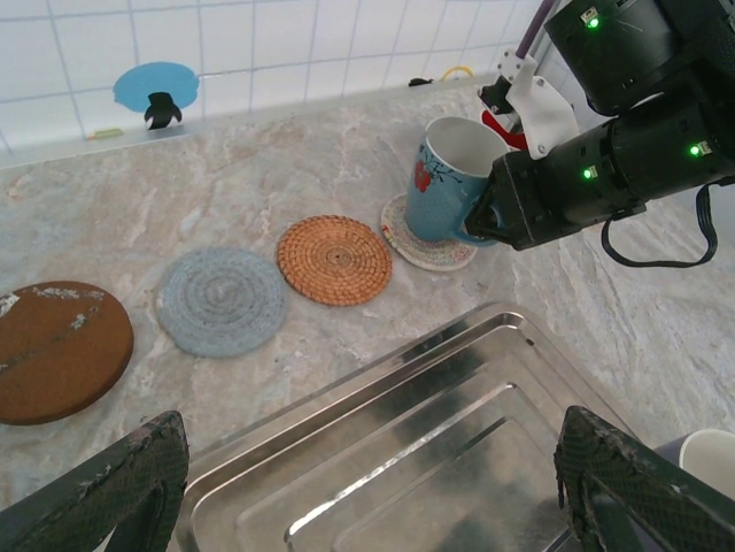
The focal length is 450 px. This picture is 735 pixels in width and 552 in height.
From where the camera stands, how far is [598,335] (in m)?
0.439

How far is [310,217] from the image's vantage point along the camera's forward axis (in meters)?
0.450

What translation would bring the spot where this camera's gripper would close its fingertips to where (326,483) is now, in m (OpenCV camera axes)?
(-0.028, 0.107, 0.210)

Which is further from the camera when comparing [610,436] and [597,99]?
[597,99]

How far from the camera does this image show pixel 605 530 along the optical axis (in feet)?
0.259

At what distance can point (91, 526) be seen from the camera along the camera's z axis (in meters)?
0.065

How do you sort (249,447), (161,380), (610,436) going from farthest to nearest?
1. (161,380)
2. (249,447)
3. (610,436)

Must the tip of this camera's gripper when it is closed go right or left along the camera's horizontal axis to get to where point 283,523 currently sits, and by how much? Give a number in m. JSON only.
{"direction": "left", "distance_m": 0.054}

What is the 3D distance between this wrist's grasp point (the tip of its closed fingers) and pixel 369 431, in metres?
0.251

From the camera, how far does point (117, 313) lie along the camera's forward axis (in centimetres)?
33.9

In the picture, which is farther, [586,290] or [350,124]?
[350,124]

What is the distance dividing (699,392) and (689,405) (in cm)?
2.4

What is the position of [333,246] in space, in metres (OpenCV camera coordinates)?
(-0.031, -0.030, 0.432)

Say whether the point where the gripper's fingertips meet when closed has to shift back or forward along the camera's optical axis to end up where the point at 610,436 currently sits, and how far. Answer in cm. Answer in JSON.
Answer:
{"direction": "back", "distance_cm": 1.9}

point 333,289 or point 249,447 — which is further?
point 333,289

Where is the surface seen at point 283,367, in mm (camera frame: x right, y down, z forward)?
(-65, 70, 352)

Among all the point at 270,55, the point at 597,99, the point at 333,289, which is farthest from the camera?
the point at 270,55

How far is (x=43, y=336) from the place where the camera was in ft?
1.037

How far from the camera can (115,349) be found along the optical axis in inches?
12.67

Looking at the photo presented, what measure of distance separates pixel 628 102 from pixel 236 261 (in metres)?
0.311

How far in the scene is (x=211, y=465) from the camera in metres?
0.292

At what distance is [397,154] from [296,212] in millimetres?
167

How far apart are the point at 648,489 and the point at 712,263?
2.038 feet

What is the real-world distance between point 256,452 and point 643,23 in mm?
330

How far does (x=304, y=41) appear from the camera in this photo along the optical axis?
0.548 meters

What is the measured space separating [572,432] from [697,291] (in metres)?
0.542

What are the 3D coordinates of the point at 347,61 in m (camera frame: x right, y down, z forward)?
(-0.025, -0.291, 0.603)
